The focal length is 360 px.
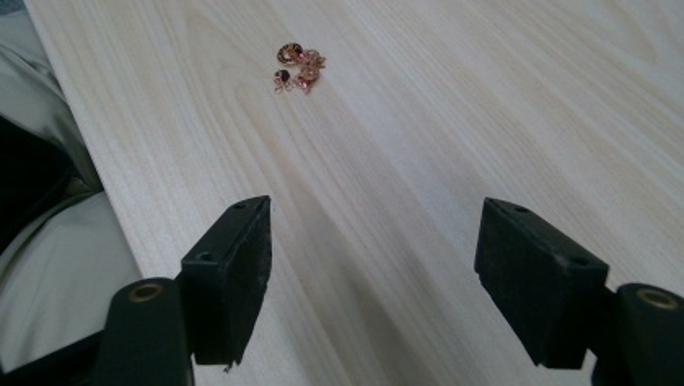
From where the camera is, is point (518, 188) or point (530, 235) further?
point (518, 188)

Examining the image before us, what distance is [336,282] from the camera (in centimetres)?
13.5

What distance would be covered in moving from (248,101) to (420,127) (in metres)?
0.078

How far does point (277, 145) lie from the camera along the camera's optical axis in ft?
0.503

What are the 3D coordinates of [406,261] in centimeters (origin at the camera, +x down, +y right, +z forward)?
(2.6, 2.5, 13.7)

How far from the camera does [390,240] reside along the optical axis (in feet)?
0.458

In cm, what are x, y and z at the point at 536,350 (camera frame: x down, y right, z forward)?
(3.3, 4.0, 7.3)

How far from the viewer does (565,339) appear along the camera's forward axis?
0.069m

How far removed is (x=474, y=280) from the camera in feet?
0.441

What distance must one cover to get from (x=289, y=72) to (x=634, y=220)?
0.519 feet

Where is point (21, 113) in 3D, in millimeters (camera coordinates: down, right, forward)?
(-61, -246, 269)

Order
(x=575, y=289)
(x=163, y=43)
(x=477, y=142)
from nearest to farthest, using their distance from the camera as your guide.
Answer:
(x=575, y=289) → (x=477, y=142) → (x=163, y=43)

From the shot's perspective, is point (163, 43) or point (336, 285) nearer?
point (336, 285)

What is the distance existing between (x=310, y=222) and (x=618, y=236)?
0.122 meters

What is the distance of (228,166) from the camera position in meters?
0.151

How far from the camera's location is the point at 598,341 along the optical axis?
0.214ft

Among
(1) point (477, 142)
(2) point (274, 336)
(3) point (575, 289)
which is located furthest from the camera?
(1) point (477, 142)

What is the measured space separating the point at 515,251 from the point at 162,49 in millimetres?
177

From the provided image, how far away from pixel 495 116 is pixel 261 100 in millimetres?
105

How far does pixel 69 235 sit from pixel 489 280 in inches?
10.21

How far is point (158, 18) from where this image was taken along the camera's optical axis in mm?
177

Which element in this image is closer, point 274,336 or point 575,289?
point 575,289

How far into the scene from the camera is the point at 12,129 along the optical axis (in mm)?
259
